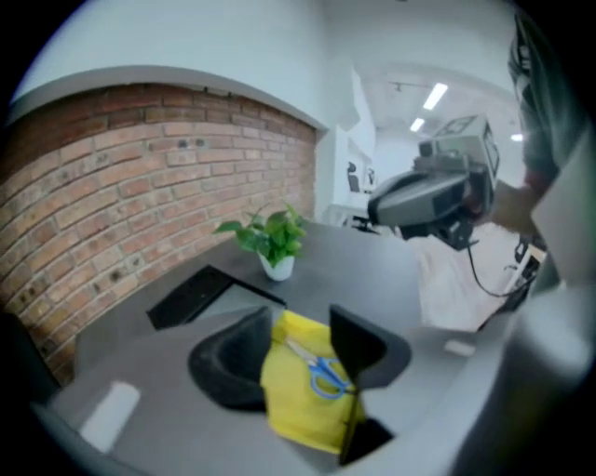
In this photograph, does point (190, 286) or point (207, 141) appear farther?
point (207, 141)

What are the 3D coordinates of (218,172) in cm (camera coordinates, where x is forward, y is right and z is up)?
(51.2, -33.4, 27.6)

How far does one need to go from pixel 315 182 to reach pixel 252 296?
1223 millimetres

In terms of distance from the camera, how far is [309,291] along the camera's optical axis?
36.4 cm

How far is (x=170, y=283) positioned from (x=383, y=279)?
27.45 inches

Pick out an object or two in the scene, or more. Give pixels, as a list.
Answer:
- container (293, 396)

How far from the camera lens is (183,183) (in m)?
0.407

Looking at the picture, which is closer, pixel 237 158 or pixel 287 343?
pixel 287 343

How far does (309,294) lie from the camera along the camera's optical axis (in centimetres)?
35.6

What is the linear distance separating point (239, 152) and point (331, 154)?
84.9 centimetres

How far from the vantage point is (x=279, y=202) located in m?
0.909

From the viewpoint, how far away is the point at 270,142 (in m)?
0.697

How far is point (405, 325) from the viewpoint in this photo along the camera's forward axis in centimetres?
24.8

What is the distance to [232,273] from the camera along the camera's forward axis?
423 mm

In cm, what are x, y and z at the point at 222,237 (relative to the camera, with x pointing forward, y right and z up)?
(60.5, -35.2, 0.3)

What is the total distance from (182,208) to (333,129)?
4.029 ft

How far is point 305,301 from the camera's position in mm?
335

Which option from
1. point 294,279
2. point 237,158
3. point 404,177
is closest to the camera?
point 404,177
